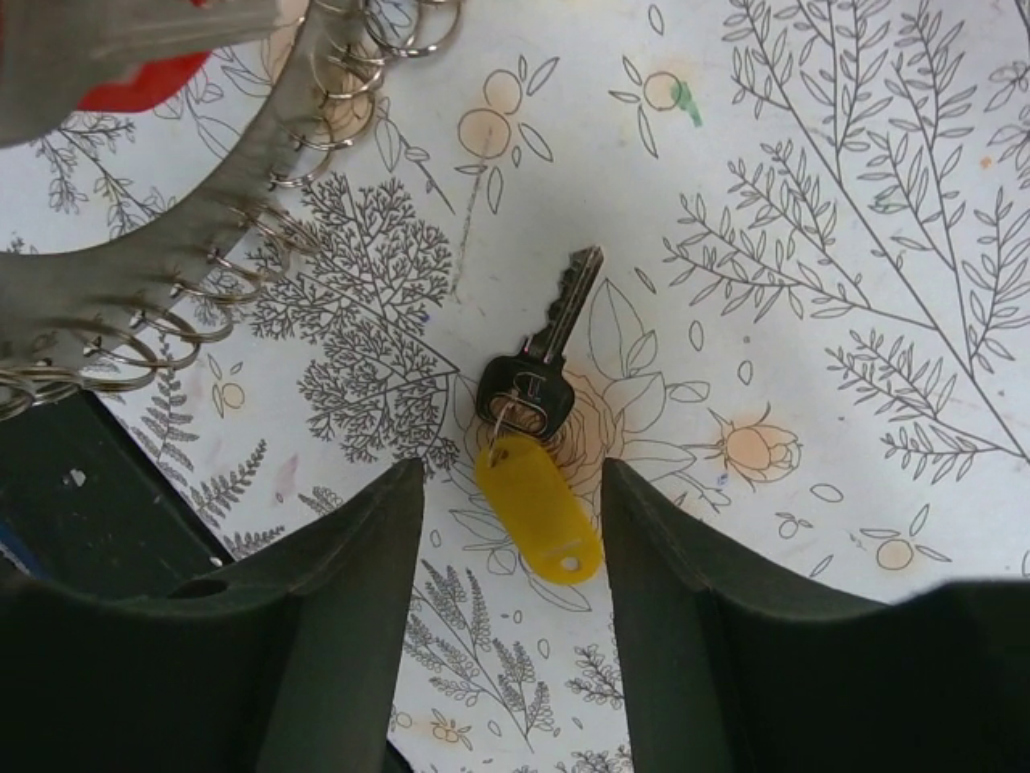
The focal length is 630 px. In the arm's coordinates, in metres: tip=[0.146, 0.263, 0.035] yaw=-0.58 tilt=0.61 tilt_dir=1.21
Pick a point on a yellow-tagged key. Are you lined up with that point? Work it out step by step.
Yellow-tagged key: at (527, 491)
Going straight down, the gripper lands at: (522, 445)
Gap right in the picture ≈ 0.001 m
Gap up in the picture ≈ -0.012 m
Picture right, in the arm's axes = (cos(yaw), sin(yaw)) = (cos(-0.58), sin(-0.58)) = (0.836, -0.548)
Picture up, in the arm's axes = (-sin(yaw), cos(yaw)) = (0.548, 0.836)
Move = gap right * picture right + gap up * picture up = 0.001 * (0.836, -0.548) + (-0.012) * (0.548, 0.836) = (-0.006, -0.011) m
Goal = tip + move = (0.146, 0.263) + (-0.006, -0.011) = (0.140, 0.252) m
Distance to move = sqrt((-0.006)^2 + (-0.011)^2) = 0.013 m
Lined up (within 0.02 m)? 0.013 < 0.02, so yes
